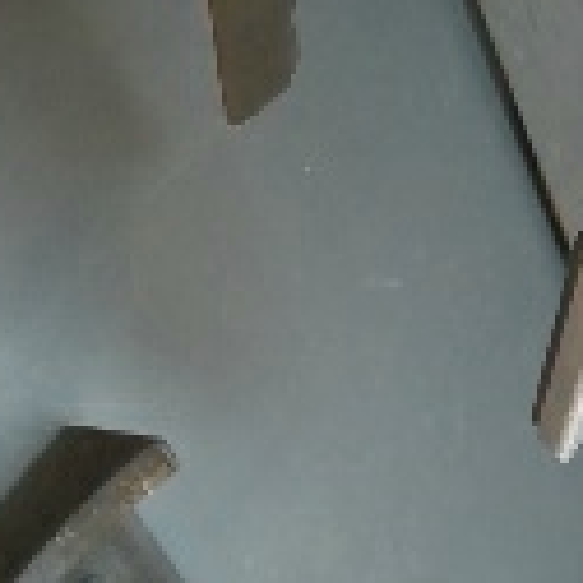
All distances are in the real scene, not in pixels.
<question>Straight-line distance, the point at (x=321, y=340) to the point at (x=515, y=335)?</question>
<answer>0.104 m</answer>
<question>Depth comparison between the point at (x=57, y=168) and the point at (x=321, y=340): which is farther?</question>
<answer>the point at (x=321, y=340)</answer>
<question>Order the point at (x=312, y=284) and the point at (x=90, y=224) by distance to the camera: which is closest?</question>
<answer>the point at (x=90, y=224)</answer>
<question>Could you tell me how far apart the point at (x=57, y=168) and the point at (x=312, y=284) really are?</question>
<answer>0.090 m</answer>
<question>Find the distance between the point at (x=85, y=247) and the camera.</question>
<answer>0.223 m</answer>
<question>For this image, determine the depth of the point at (x=386, y=502).</question>
<answer>0.274 m</answer>
<question>What depth does the camera see the point at (x=515, y=335) at?</question>
<answer>0.316 m</answer>
